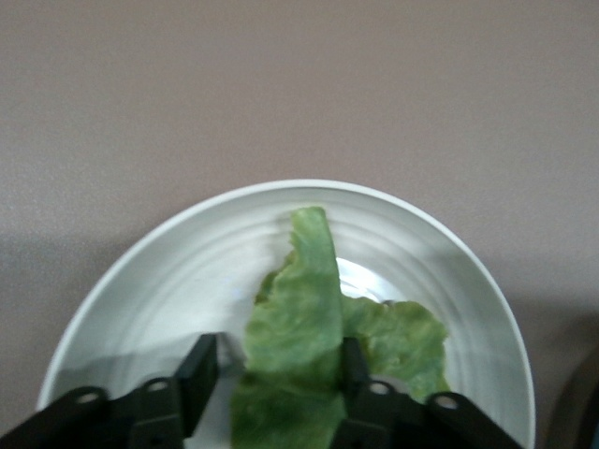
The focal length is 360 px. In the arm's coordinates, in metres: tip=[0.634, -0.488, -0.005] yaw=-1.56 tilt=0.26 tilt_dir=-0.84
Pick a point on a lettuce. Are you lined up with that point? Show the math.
Lettuce: at (300, 319)
Spot straight below the gripper: (279, 365)
Error right in the image ~ 0.004 m
Error up in the image ~ 0.025 m
Image right, in the arm's axes = (cos(yaw), sin(yaw)) = (cos(-1.56), sin(-1.56)) = (0.011, -1.000)
Image up, in the arm's axes = (-sin(yaw), cos(yaw)) = (1.000, 0.011)
Move = error right * image right + error up * image up = 0.004 * (0.011, -1.000) + 0.025 * (1.000, 0.011) = (0.025, -0.004) m
New position = tip + move = (0.634, -0.488) + (0.025, -0.004) = (0.659, -0.492) m
Distance to move = sqrt(0.025**2 + (-0.004)**2) = 0.025 m
Lined up (within 0.02 m)? 0.025 >= 0.02, so no
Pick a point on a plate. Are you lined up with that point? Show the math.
Plate: at (169, 281)
Spot straight below the gripper: (279, 365)
Error right in the image ~ -0.047 m
Error up in the image ~ 0.040 m
Image right, in the arm's axes = (cos(yaw), sin(yaw)) = (cos(-1.56), sin(-1.56)) = (0.011, -1.000)
Image up, in the arm's axes = (-sin(yaw), cos(yaw)) = (1.000, 0.011)
Move = error right * image right + error up * image up = -0.047 * (0.011, -1.000) + 0.040 * (1.000, 0.011) = (0.039, 0.047) m
New position = tip + move = (0.634, -0.488) + (0.039, 0.047) = (0.673, -0.441) m
Distance to move = sqrt(0.039**2 + 0.047**2) = 0.061 m
Lined up (within 0.02 m)? 0.061 >= 0.02, so no
